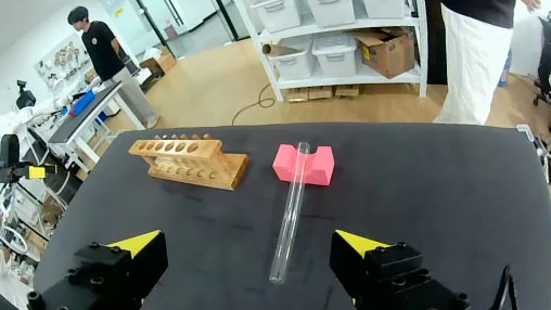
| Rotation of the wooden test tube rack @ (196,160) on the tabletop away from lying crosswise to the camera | 12 deg |
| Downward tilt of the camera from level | 45 deg |
